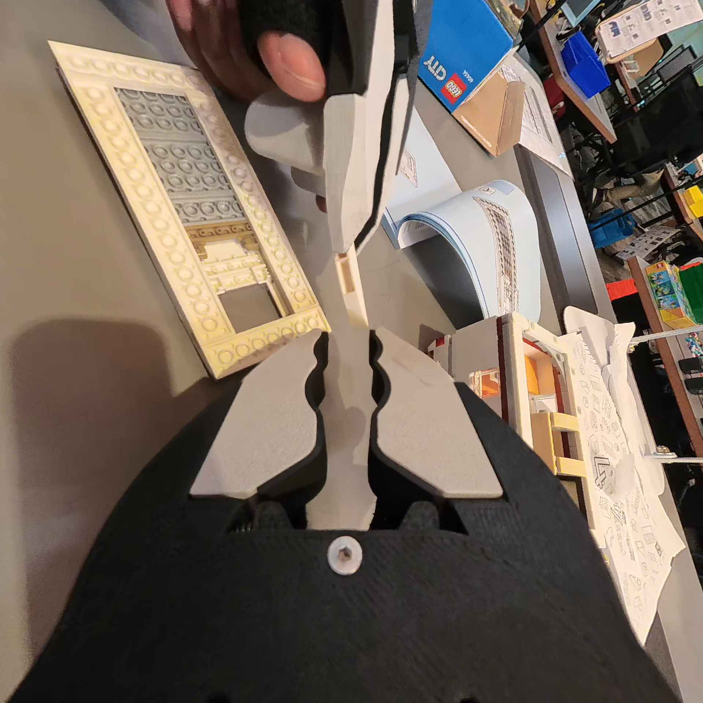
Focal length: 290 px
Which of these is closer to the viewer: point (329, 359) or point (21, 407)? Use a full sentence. The nearer to the camera, of point (329, 359) and point (21, 407), is point (21, 407).
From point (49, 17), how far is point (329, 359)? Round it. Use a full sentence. From point (49, 17) to point (329, 359) it is 21 cm.
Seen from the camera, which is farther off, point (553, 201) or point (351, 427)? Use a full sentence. Comparing point (351, 427) and point (553, 201), the more distant object is point (553, 201).
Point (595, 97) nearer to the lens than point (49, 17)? no
